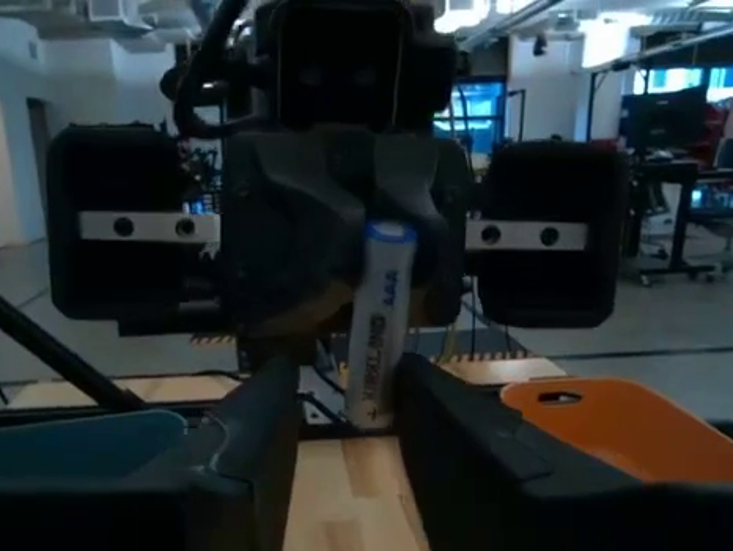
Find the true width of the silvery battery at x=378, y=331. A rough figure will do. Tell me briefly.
The silvery battery at x=378, y=331: about 1 centimetre.
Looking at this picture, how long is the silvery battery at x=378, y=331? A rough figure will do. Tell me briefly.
4 centimetres, roughly.
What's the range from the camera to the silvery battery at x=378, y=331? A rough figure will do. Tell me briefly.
Around 10 centimetres.
